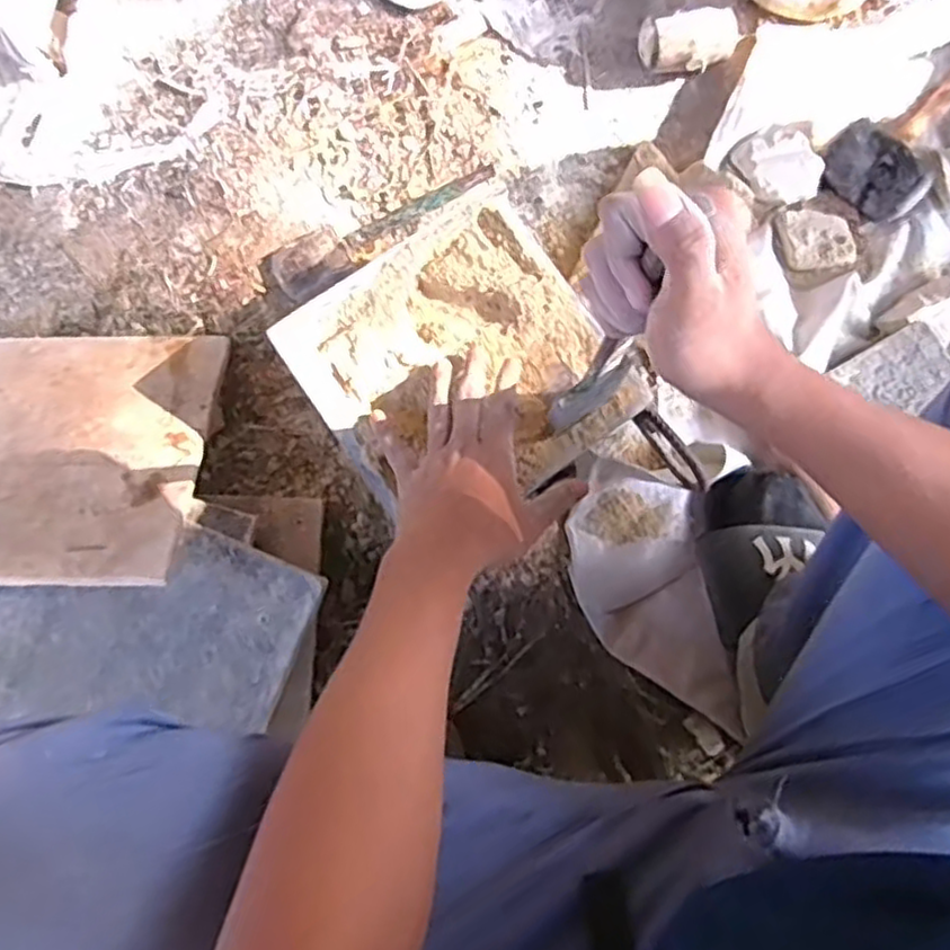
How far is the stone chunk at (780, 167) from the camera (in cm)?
79.3
